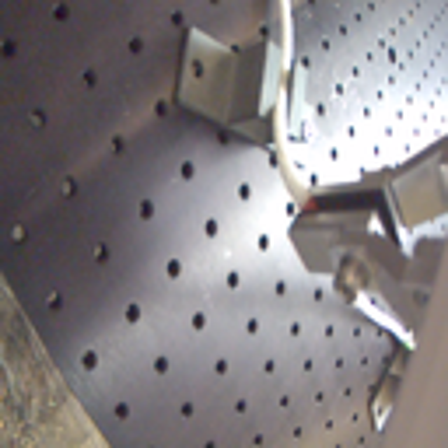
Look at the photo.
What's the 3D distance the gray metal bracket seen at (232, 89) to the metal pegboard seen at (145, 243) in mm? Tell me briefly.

Roughly 71 mm in a straight line.

